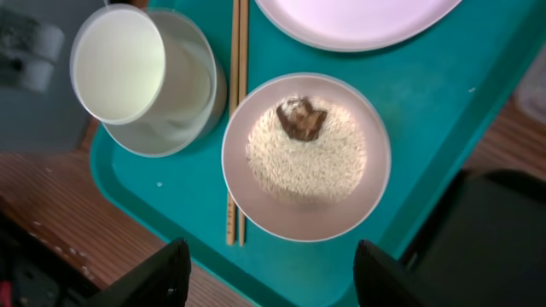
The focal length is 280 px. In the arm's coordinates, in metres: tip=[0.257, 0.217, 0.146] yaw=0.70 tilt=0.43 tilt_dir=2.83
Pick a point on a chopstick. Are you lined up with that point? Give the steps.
Chopstick: at (234, 78)
Spot straight below the gripper: (312, 183)
Offset right in the picture ≈ -0.071 m
Offset up in the picture ≈ 0.091 m
Picture right, in the arm's axes = (cos(yaw), sin(yaw)) = (cos(0.70), sin(0.70)) = (0.765, 0.644)
Picture up, in the arm's axes = (-sin(yaw), cos(yaw)) = (-0.644, 0.765)
Move = offset right × picture right + offset up × picture up = -0.071 × (0.765, 0.644) + 0.091 × (-0.644, 0.765) = (-0.113, 0.024) m
Target = tip + move = (0.257, 0.217) + (-0.113, 0.024) = (0.144, 0.241) m
Distance to move = √((-0.113)² + 0.024²) = 0.116 m
Lined up (within 0.02 m)? 0.116 ≥ 0.02, so no
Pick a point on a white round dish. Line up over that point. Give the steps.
White round dish: at (345, 26)
Spot straight below the gripper: (312, 183)
Offset right in the picture ≈ 0.025 m
Offset up in the picture ≈ 0.129 m
Picture right, in the arm's axes = (cos(yaw), sin(yaw)) = (cos(0.70), sin(0.70)) = (0.765, 0.644)
Picture up, in the arm's axes = (-sin(yaw), cos(yaw)) = (-0.644, 0.765)
Move = offset right × picture right + offset up × picture up = 0.025 × (0.765, 0.644) + 0.129 × (-0.644, 0.765) = (-0.064, 0.115) m
Target = tip + move = (0.257, 0.217) + (-0.064, 0.115) = (0.193, 0.332) m
Distance to move = √((-0.064)² + 0.115²) = 0.132 m
Already lined up (within 0.02 m)? 0.132 ≥ 0.02, so no
